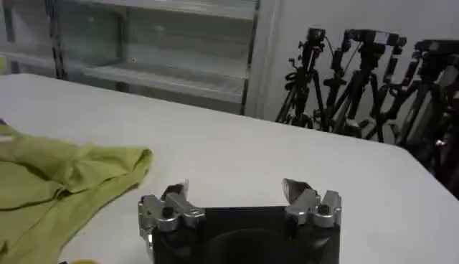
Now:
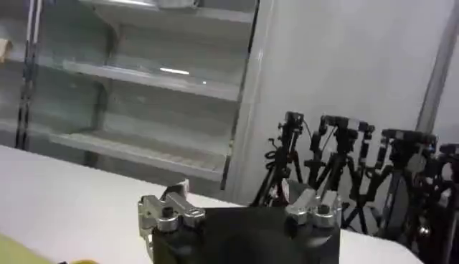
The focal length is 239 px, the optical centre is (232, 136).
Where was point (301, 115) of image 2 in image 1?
[322, 31]
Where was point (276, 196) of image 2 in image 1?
[294, 115]
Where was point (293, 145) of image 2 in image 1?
[312, 64]
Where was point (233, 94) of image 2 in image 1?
[249, 12]
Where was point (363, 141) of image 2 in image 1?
[392, 56]
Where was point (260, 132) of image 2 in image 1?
[281, 52]
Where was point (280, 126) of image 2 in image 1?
[301, 45]
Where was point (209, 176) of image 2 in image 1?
[230, 99]
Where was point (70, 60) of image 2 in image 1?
out of view
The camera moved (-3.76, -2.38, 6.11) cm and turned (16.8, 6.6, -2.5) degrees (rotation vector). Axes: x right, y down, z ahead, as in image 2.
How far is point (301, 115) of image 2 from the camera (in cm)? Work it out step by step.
Same point in image 1: (322, 31)
Lens distortion: small
Corrected for the turn = (322, 31) rotated by (-16.8, -6.6, 2.5) degrees = (289, 112)
Shift in x = 289 - 301 = -12 px
Pixels from centre = 289 - 232 = 57 px
Depth = (focal length * move right - pixels from centre * move ahead) / shift = (239 * (-3.76) - 57 * 6.11) / (-12) = (-898.64 - 348.27) / (-12) = -1246.91 / (-12) = 103.9 cm
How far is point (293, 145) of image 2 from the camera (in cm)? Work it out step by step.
Same point in image 1: (312, 64)
Lens distortion: small
Corrected for the turn = (312, 64) rotated by (-16.8, -6.6, 2.5) degrees = (281, 140)
Shift in x = 281 - 293 = -12 px
Pixels from centre = 281 - 232 = 49 px
Depth = (focal length * move right - pixels from centre * move ahead) / shift = (239 * (-3.76) - 49 * 6.11) / (-12) = (-898.64 - 299.39) / (-12) = -1198.03 / (-12) = 99.8 cm
